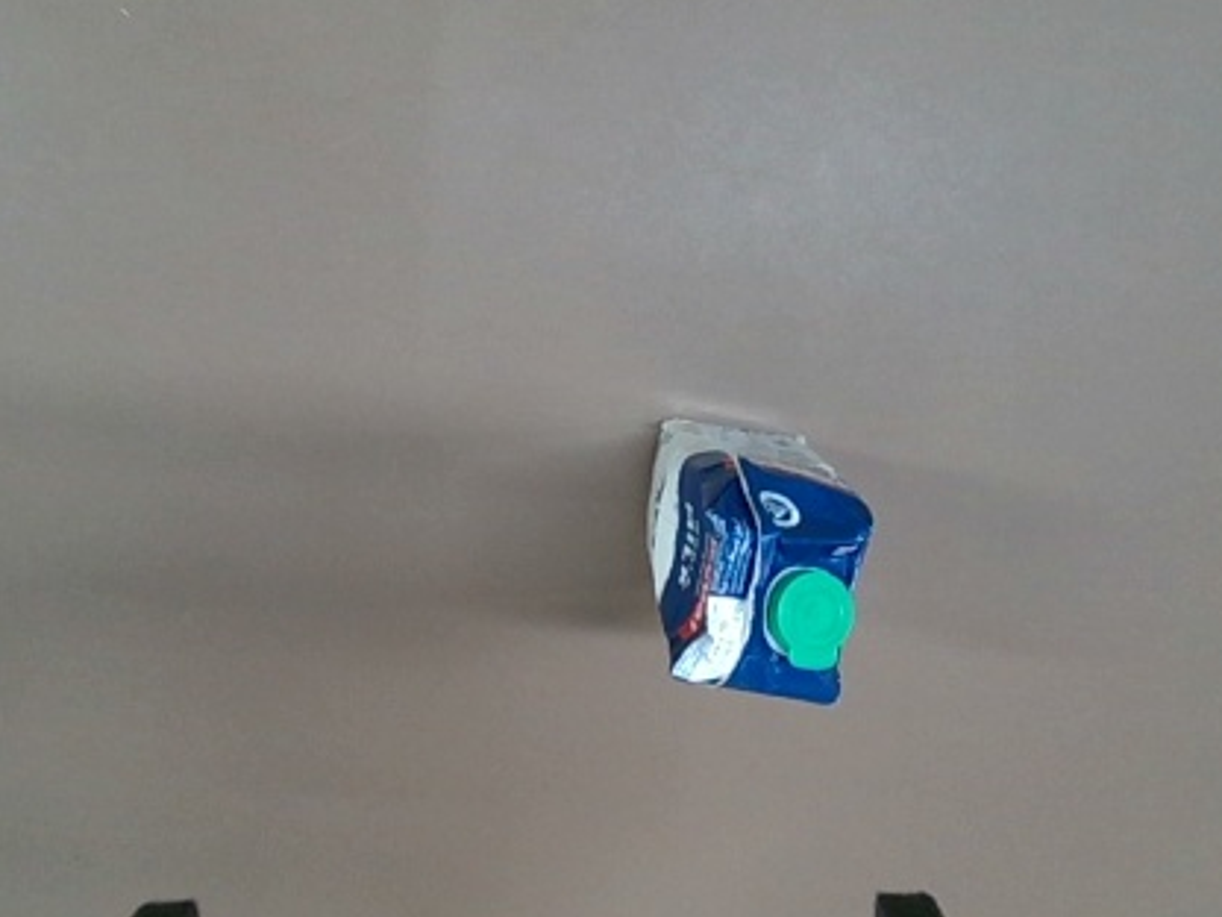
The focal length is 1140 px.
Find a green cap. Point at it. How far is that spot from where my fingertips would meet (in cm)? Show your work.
Where the fingertips would meet: at (540, 915), depth ~ 16.4 cm
Green cap: at (806, 606), depth ~ 41.2 cm
Ahead = object depth - fingertip depth = 41.2 - 16.4 = 24.8 cm
Right of the fingertips ~ 8.0 cm
Down from the fingertips ~ -2.2 cm
Distance = sqrt(ahead**2 + right**2 + down**2) = sqrt(24.8**2 + 8.0**2 + (-2.2)**2) = 26.2 cm
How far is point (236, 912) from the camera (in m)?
0.64
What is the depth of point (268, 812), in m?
0.63
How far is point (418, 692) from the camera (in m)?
0.62
